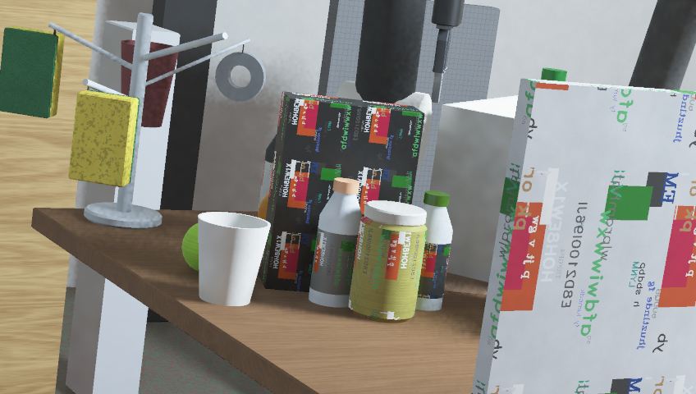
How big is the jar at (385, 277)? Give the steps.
True size ≈ 13.8 cm
Opposite edges: (379, 321), (396, 202)
Apparent size = sqrt((396 - 379)^2 + (321 - 202)^2) = 120 px
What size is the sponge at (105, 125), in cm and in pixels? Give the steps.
True size ≈ 11.6 cm
Opposite edges: (98, 183), (109, 93)
Apparent size = sqrt((109 - 98)^2 + (183 - 93)^2) = 91 px
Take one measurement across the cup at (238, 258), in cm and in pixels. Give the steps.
True size ≈ 7.0 cm
Opposite edges: (199, 258), (261, 258)
Apparent size = 261 - 199 = 62 px
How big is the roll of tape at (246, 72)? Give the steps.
True size ≈ 7.0 cm
Opposite edges: (217, 87), (262, 65)
Apparent size = sqrt((262 - 217)^2 + (87 - 65)^2) = 50 px
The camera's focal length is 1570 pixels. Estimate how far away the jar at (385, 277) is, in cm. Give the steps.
Depth = focal length * true size / apparent size = 1570 * 13.8 / 120 = 180.6 cm
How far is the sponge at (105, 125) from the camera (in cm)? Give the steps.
Depth = focal length * true size / apparent size = 1570 * 11.6 / 91 = 200.1 cm
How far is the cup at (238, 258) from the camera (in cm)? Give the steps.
Depth = focal length * true size / apparent size = 1570 * 7.0 / 62 = 177.3 cm
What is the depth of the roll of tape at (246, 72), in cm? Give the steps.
Depth = focal length * true size / apparent size = 1570 * 7.0 / 50 = 219.8 cm
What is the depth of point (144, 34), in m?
2.09
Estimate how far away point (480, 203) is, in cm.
206.9
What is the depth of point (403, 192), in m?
1.89
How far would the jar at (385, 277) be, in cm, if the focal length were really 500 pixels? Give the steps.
Depth = focal length * true size / apparent size = 500 * 13.8 / 120 = 57.5 cm
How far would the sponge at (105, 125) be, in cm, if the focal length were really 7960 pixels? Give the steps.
Depth = focal length * true size / apparent size = 7960 * 11.6 / 91 = 1014.7 cm
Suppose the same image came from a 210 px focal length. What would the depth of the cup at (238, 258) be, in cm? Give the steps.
Depth = focal length * true size / apparent size = 210 * 7.0 / 62 = 23.7 cm
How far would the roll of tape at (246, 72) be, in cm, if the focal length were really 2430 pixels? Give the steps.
Depth = focal length * true size / apparent size = 2430 * 7.0 / 50 = 340.2 cm
